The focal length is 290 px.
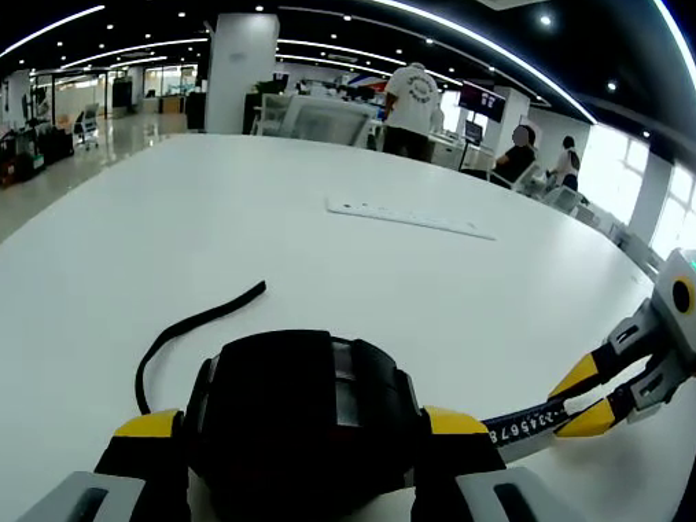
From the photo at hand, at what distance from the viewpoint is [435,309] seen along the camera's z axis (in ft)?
0.835

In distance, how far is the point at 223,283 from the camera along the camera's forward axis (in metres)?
0.222

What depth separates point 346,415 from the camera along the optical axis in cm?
6.6

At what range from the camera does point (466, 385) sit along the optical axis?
0.185 meters

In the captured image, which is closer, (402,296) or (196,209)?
(402,296)

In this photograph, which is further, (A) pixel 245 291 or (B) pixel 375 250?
(B) pixel 375 250

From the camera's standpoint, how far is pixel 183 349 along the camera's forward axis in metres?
0.158

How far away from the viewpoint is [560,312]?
1.006 ft

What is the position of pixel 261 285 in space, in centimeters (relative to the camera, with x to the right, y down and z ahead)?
(-6.7, 1.9, 21.9)

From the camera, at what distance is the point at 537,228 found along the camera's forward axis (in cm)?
64.4

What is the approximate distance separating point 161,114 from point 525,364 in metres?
6.610

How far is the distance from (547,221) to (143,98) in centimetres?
692.7

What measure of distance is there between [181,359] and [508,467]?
21.8 centimetres

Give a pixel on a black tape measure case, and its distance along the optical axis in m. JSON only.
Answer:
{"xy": [302, 423], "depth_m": 0.063}

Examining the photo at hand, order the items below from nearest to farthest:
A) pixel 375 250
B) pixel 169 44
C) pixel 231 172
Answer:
pixel 375 250 < pixel 231 172 < pixel 169 44

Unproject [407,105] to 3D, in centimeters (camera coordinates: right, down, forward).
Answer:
(59.5, -148.2, 247.5)

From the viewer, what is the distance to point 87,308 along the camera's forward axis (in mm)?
154

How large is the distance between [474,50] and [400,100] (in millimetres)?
3472
